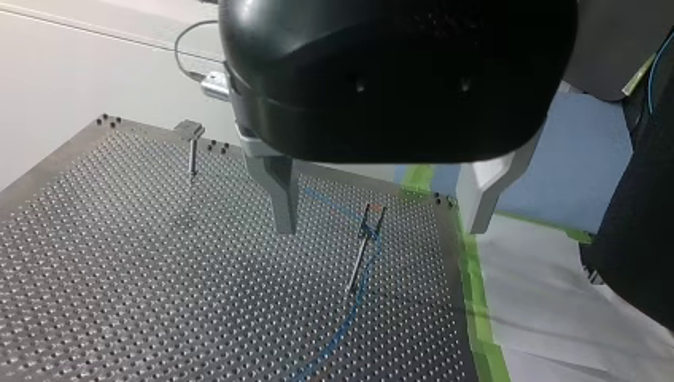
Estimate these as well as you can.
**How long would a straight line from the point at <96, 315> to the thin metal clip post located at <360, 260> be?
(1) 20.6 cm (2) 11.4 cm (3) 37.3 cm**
3

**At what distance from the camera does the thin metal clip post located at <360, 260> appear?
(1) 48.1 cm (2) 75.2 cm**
2

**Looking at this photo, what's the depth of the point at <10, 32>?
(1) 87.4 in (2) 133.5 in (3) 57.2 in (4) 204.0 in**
3

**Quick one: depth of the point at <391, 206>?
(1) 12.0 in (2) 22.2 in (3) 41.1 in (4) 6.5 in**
3

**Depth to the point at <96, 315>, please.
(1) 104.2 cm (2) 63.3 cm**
2

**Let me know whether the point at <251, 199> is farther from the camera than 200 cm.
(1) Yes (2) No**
2

